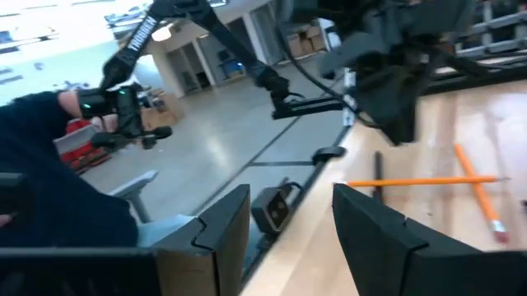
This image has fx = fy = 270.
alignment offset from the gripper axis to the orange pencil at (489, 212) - 209 millimetres to the right; 92 millimetres down
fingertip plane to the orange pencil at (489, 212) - 124 millimetres
